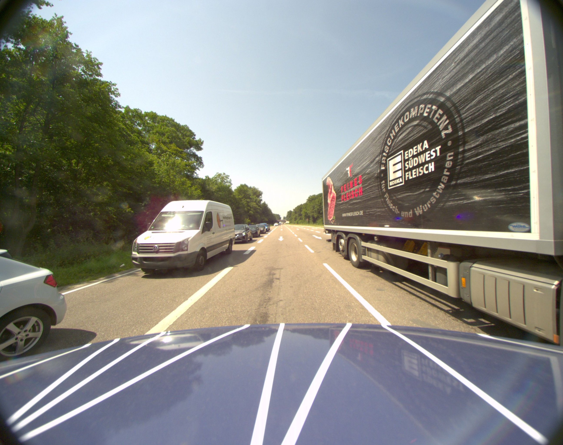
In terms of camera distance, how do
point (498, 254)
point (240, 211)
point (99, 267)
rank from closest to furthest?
point (498, 254), point (99, 267), point (240, 211)

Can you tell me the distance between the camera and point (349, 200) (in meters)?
6.33

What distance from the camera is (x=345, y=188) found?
661 cm

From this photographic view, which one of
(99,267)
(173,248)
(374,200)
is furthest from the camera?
(99,267)

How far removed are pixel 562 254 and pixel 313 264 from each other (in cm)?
636

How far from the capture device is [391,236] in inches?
165

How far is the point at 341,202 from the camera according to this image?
7.06m

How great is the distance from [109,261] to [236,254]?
5367 millimetres

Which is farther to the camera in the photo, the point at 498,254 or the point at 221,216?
the point at 221,216

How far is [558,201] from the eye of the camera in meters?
1.59

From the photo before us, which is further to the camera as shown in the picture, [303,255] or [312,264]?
[303,255]

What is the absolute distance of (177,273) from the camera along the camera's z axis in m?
5.79

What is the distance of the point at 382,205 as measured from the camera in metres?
4.26

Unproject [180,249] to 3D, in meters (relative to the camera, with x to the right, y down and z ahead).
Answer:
(-3.04, 0.75, 5.88)

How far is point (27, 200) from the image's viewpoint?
39.0 ft

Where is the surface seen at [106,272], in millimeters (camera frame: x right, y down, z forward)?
(-6375, 1727, 7163)

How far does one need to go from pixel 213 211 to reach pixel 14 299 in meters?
6.13

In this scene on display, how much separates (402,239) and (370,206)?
1.37 metres

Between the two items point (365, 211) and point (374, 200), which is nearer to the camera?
point (374, 200)

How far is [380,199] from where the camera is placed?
4.37m

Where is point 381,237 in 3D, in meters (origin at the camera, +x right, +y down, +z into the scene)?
(2.29, 0.29, 4.58)

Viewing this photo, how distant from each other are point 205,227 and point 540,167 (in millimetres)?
8008

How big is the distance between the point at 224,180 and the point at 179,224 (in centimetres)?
6399
